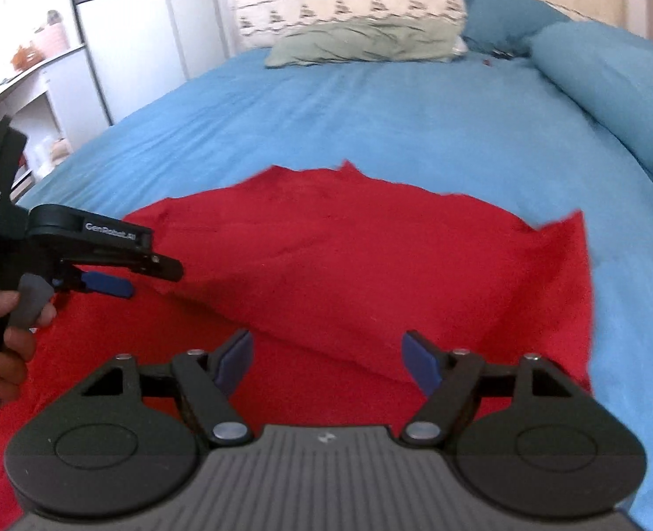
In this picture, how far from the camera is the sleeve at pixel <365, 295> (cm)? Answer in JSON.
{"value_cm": 22.6}
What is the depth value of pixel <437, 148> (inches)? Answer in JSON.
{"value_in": 15.4}
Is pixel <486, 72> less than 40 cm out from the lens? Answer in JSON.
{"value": false}
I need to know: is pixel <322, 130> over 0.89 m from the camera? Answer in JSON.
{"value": false}
